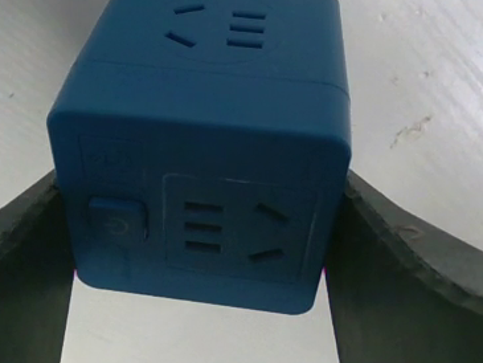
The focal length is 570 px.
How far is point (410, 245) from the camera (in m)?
0.090
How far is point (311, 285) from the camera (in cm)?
12.8
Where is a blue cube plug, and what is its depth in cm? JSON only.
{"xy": [199, 115], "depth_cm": 10.7}
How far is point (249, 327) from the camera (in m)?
0.275
